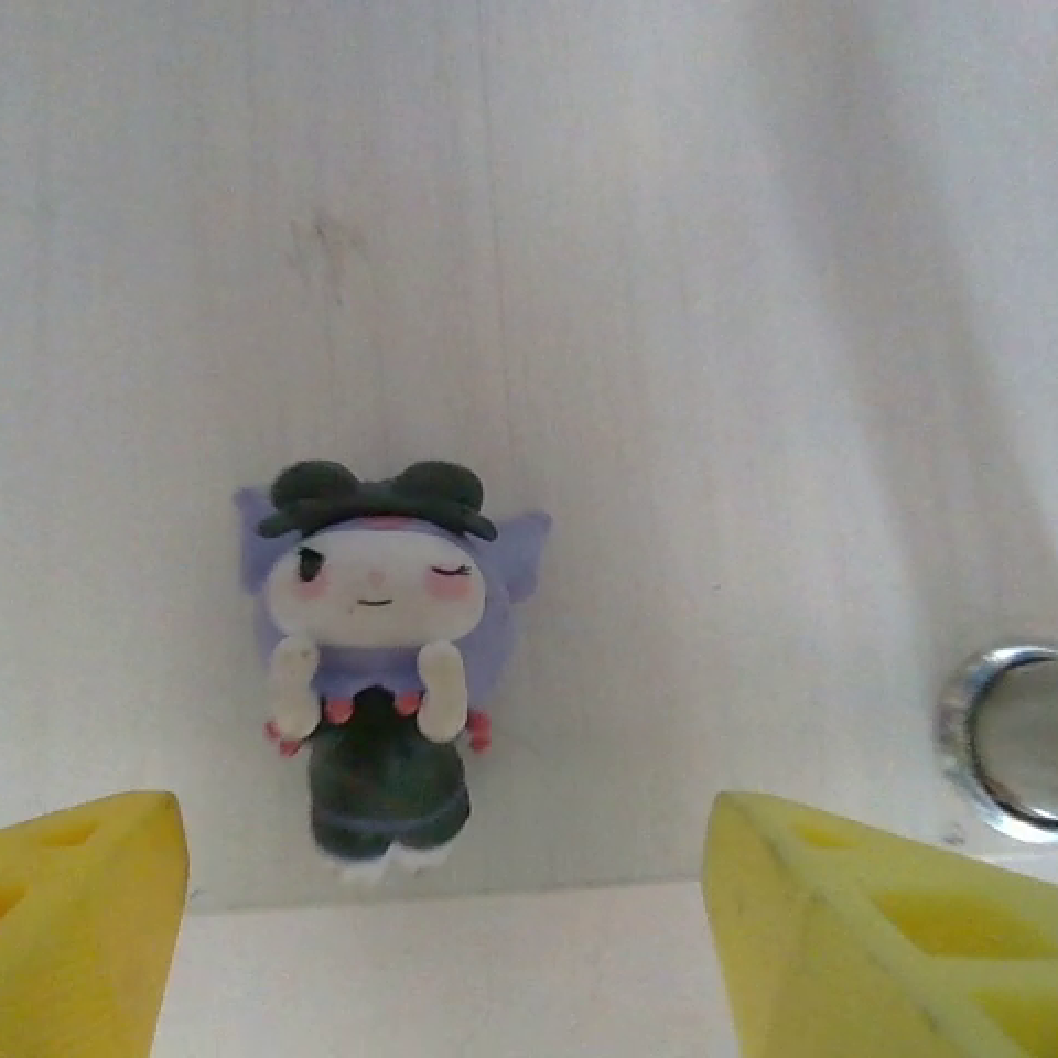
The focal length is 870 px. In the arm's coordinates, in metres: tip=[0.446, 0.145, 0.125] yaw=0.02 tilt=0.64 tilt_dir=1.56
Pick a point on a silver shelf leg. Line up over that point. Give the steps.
Silver shelf leg: pixel (1043, 739)
Where the gripper would land: (441, 806)
Offset right in the picture ≈ 0.086 m
Offset up in the picture ≈ 0.009 m
Picture right, in the arm's axes = (cos(yaw), sin(yaw)) = (cos(0.02), sin(0.02)) = (1.000, 0.020)
Picture up, in the arm's axes = (-sin(yaw), cos(yaw)) = (-0.020, 1.000)
Move = offset right × picture right + offset up × picture up = 0.086 × (1.000, 0.020) + 0.009 × (-0.020, 1.000) = (0.086, 0.011) m
Goal = tip + move = (0.446, 0.145) + (0.086, 0.011) = (0.532, 0.156) m
Distance to move = √(0.086² + 0.011²) = 0.087 m
Already lined up (within 0.02 m)? 0.087 ≥ 0.02, so no
